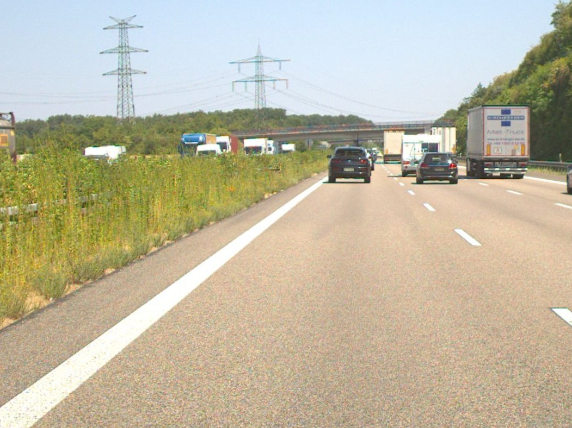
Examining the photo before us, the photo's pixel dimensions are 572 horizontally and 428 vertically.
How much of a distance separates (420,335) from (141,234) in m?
13.7

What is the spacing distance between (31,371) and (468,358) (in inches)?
127

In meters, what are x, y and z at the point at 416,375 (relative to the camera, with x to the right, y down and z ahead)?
(0.88, 1.09, 12.59)

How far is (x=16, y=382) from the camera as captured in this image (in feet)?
40.1

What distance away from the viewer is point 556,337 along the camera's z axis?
49.7 ft

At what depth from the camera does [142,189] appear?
3268cm

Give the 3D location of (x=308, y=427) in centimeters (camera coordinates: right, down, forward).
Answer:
(13, 118, 1035)

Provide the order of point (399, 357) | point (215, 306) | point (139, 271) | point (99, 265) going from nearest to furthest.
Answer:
point (399, 357) → point (215, 306) → point (99, 265) → point (139, 271)

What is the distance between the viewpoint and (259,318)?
661 inches

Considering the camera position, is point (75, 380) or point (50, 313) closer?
point (75, 380)

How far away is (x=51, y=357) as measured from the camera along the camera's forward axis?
13.7 meters

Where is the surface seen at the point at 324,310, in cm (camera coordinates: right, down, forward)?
(37, 91, 1764)

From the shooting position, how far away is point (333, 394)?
11.7 metres

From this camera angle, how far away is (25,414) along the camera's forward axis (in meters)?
10.7

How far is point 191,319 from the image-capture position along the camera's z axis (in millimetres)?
16672

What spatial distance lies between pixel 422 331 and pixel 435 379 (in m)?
3.14

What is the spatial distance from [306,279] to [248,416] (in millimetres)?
11363

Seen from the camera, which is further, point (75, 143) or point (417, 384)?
point (75, 143)

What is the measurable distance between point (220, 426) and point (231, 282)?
35.0 ft

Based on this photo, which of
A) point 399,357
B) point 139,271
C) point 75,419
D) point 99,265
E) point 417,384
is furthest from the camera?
point 139,271

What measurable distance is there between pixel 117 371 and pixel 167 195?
19.9 meters

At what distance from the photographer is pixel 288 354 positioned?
13.9 metres

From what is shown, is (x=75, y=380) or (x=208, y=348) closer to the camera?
(x=75, y=380)
